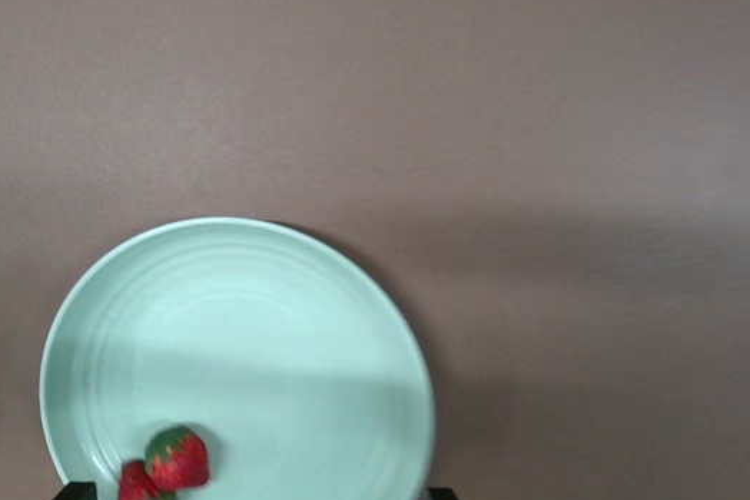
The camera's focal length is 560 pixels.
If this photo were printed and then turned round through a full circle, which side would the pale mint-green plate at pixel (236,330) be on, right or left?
Left.
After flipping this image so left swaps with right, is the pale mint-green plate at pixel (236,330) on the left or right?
Right.
